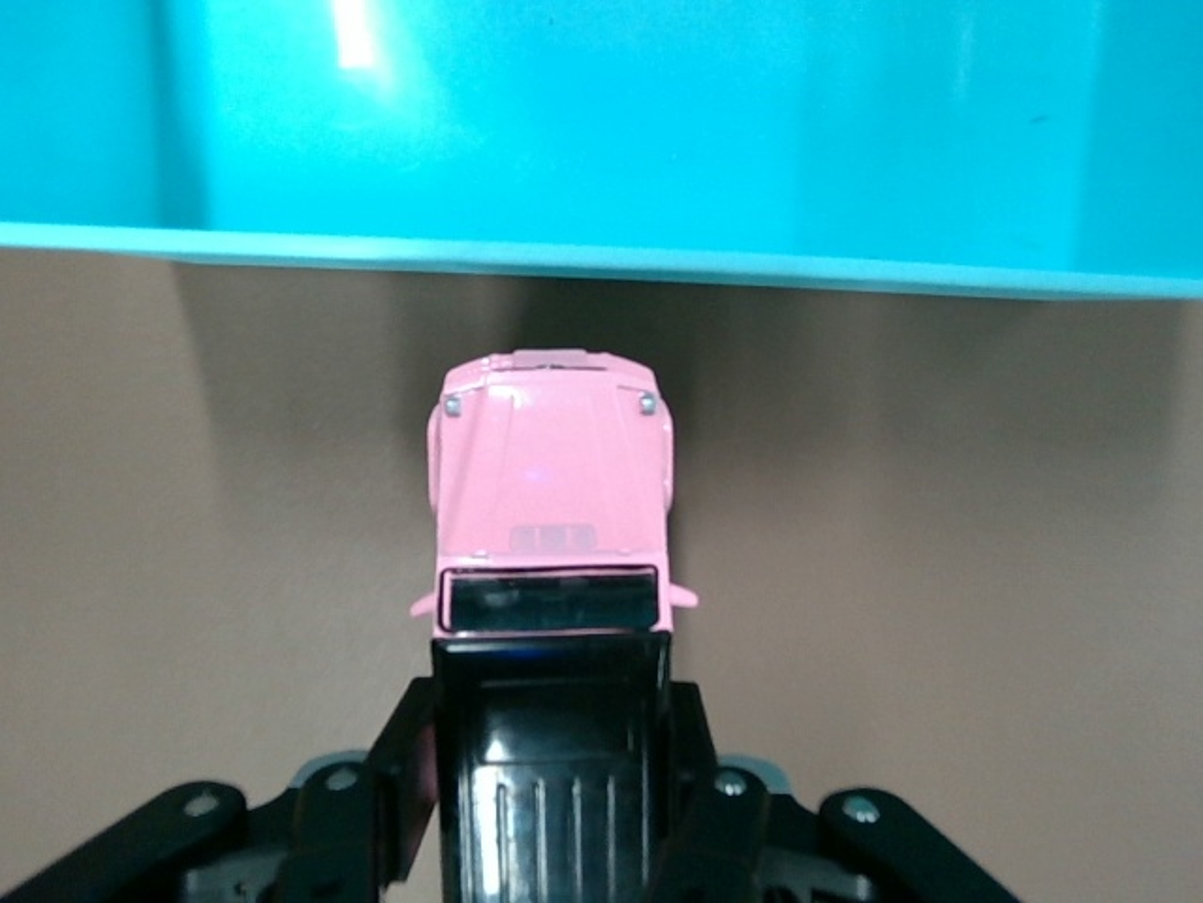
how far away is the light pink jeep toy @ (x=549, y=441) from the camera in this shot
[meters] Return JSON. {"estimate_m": 0.145}
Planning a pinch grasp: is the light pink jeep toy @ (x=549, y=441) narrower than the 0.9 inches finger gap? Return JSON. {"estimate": false}
